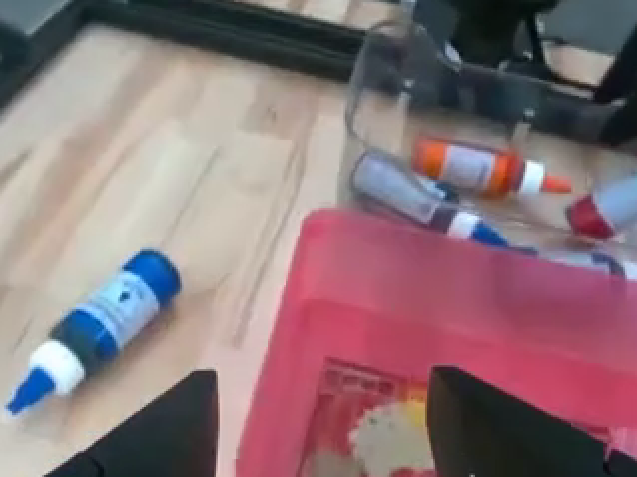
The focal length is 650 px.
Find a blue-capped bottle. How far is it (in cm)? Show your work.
Location: (98, 324)
Edges: (8, 415), (168, 262)
Apparent size = sqrt((168 - 8)^2 + (415 - 262)^2) = 221 px
Physical size ≈ 12.0 cm
Depth = focal length * physical size / apparent size = 650 * 12.0 / 221 = 35.3 cm
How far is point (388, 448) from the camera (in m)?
0.336
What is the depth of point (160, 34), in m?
0.624
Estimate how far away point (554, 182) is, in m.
0.515
